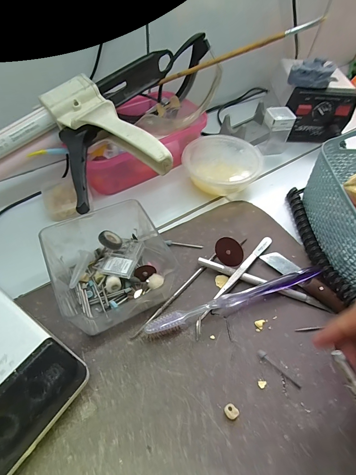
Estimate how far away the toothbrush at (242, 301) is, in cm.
26.2
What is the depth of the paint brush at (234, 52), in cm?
32.2
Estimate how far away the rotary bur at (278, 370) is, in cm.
23.3
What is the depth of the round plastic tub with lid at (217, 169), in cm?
36.7
